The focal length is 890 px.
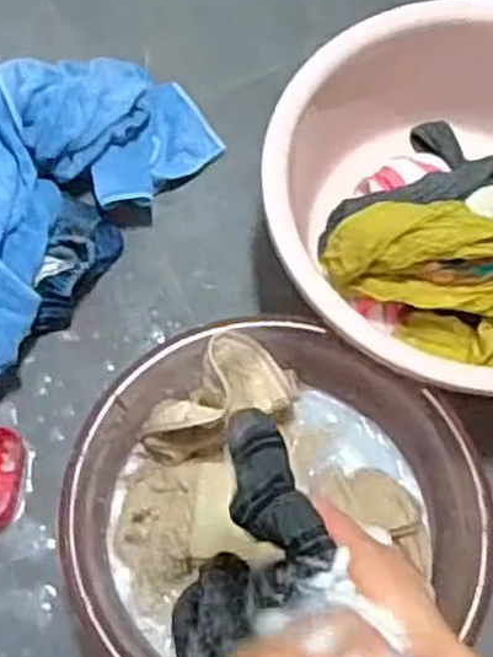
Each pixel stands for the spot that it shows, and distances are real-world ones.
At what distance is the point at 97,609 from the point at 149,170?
1.484 ft

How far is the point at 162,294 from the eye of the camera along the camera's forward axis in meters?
0.91

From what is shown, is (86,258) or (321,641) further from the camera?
(86,258)

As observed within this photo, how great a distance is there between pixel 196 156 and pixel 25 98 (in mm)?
192

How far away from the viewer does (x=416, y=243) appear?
2.695ft

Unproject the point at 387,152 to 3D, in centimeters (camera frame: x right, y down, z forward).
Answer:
(14.7, -18.5, 94.2)

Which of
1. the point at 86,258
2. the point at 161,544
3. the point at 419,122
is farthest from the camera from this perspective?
the point at 419,122

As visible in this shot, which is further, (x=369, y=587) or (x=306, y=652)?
(x=369, y=587)

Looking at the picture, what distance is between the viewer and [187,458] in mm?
787

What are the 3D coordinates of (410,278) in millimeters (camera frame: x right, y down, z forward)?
(153, -48, 851)

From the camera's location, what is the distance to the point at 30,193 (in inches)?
34.61

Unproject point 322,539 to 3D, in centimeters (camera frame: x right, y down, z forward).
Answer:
(4.1, 11.6, 49.4)

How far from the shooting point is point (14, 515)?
0.81 metres

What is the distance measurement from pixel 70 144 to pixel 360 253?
1.000 ft

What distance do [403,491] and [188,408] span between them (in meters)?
0.20

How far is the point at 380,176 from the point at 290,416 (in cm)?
26.6

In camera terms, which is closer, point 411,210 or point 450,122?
point 411,210

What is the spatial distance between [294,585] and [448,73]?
62.2 centimetres

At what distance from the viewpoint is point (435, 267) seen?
0.83 meters

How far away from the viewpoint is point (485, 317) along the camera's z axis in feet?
2.73

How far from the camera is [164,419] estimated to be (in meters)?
0.75

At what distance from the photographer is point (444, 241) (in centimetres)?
81.7

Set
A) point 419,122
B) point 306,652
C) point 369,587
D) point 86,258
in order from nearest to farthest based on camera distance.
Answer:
point 306,652 < point 369,587 < point 86,258 < point 419,122
